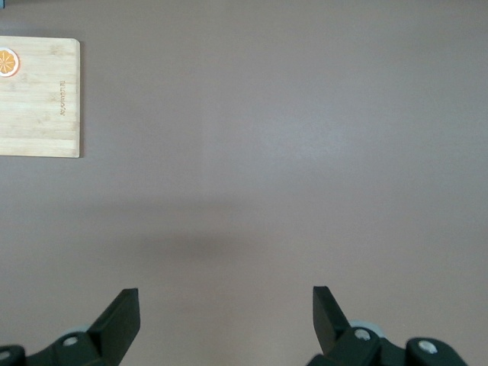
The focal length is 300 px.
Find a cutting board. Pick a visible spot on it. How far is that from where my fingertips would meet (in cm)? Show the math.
Where the fingertips would meet: at (226, 291), depth ≈ 16.4 cm
Cutting board: at (40, 68), depth ≈ 59.0 cm
Ahead = object depth − fingertip depth = 59.0 − 16.4 = 42.6 cm
Right of the fingertips ≈ -40.5 cm
Down from the fingertips ≈ -29.4 cm
Straight-line distance = √(ahead² + right² + down²) = √(42.6² + (-40.5)² + (-29.4)²) = 65.7 cm
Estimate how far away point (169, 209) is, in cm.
62.0
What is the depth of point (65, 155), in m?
0.606
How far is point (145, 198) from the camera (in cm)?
61.9
